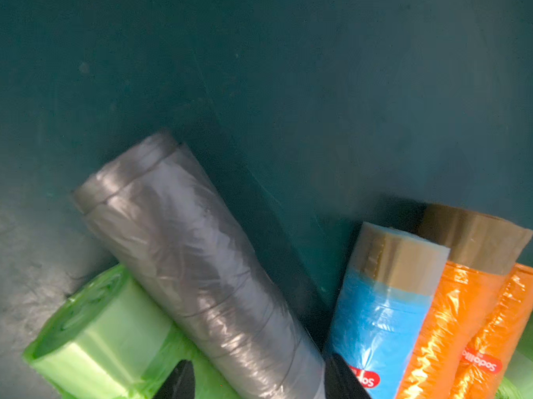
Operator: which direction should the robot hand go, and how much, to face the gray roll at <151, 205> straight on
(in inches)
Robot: left by 1.3 inches; up by 2.1 inches
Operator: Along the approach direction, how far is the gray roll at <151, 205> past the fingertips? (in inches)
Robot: 0.5 inches
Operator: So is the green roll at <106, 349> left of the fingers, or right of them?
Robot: left
